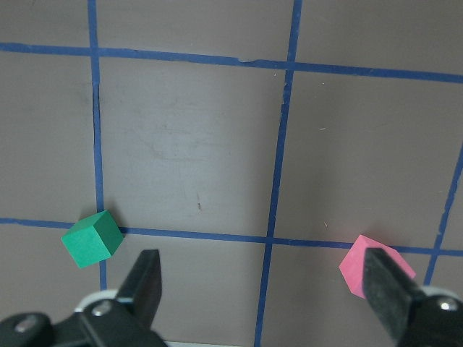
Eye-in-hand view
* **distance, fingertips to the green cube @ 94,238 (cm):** 33.3
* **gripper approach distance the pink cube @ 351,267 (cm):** 27.6
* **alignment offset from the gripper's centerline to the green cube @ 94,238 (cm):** 19.8 to the left / 9.9 down
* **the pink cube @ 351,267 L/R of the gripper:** right
